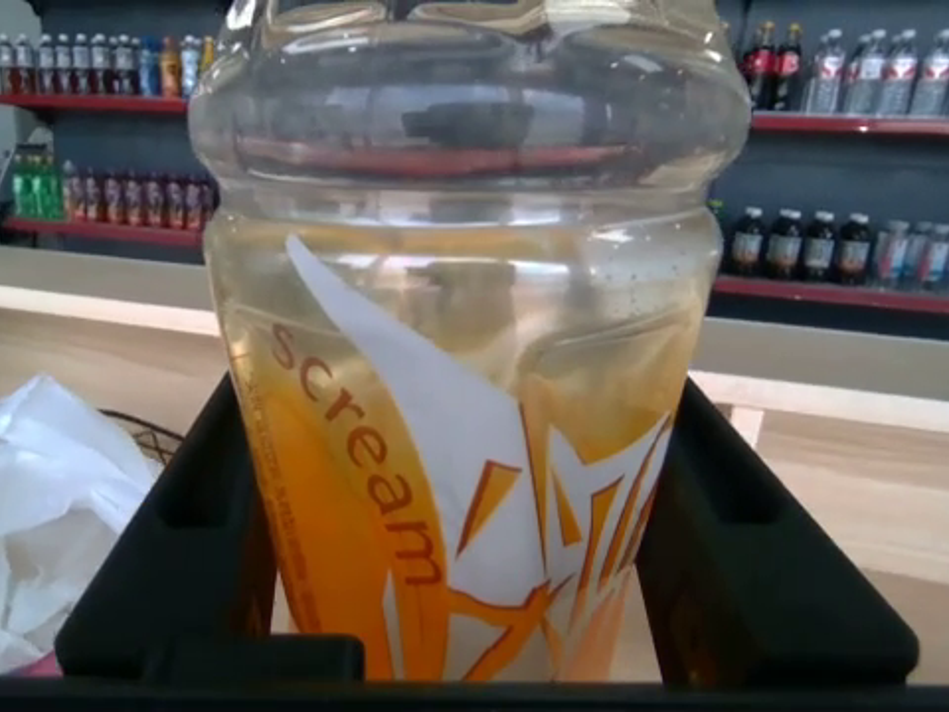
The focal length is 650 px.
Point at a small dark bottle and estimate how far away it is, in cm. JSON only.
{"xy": [787, 230], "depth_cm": 171.5}
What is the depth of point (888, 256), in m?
1.658
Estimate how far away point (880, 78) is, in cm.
156.8
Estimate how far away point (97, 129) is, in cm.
226.1
